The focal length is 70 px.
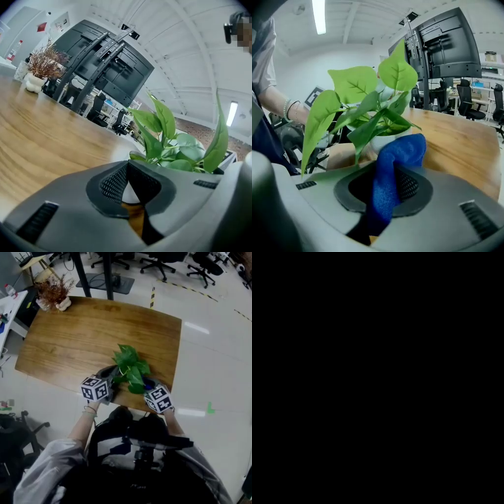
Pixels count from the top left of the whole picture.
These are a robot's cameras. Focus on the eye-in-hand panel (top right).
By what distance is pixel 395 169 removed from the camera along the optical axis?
0.283 ft

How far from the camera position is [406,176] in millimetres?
66

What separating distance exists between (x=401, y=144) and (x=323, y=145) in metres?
0.180

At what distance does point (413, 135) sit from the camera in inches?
4.46

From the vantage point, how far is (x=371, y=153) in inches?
8.18

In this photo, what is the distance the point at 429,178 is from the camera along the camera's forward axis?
0.051 metres

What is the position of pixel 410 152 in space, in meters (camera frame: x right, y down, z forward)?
(0.048, 0.041, 0.103)

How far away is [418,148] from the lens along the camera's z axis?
106 millimetres

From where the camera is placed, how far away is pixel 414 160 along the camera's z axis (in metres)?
0.102

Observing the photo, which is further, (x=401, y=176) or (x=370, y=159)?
(x=370, y=159)

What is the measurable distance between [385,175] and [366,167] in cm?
2.5

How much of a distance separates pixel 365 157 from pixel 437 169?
18.0 cm

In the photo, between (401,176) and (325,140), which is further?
(325,140)

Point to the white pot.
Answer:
(378, 140)

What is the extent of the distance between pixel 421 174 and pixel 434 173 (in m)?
0.015

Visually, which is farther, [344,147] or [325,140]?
[344,147]

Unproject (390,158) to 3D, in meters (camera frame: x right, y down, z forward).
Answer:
(0.016, 0.044, 0.095)

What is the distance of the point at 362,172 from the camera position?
75 mm
